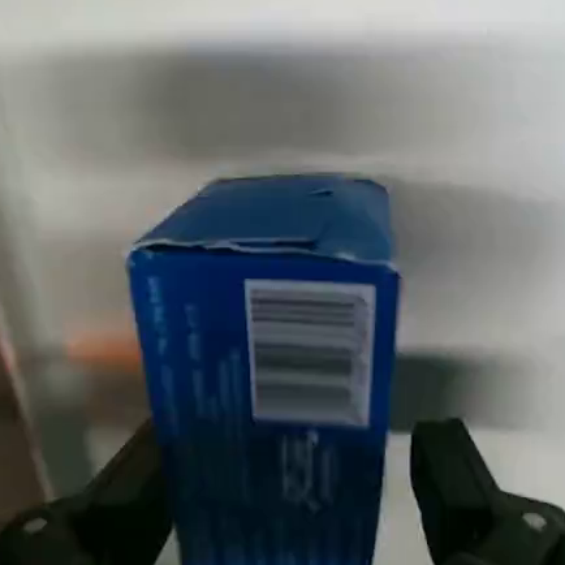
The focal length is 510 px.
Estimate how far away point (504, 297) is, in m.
0.16
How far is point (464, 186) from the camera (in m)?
0.14
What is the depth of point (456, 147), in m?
0.14
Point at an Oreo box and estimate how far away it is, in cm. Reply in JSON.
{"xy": [264, 284], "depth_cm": 9.2}
